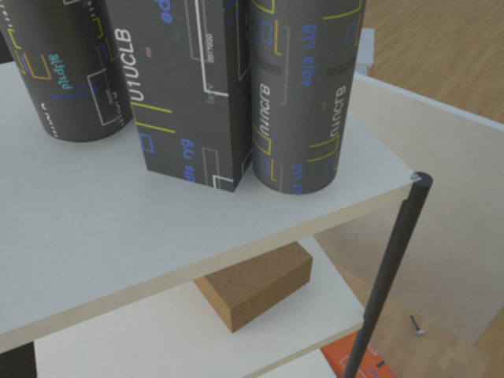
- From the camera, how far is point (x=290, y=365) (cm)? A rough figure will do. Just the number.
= 54
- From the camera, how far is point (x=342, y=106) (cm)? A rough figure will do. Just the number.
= 22
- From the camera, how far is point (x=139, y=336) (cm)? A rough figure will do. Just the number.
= 38
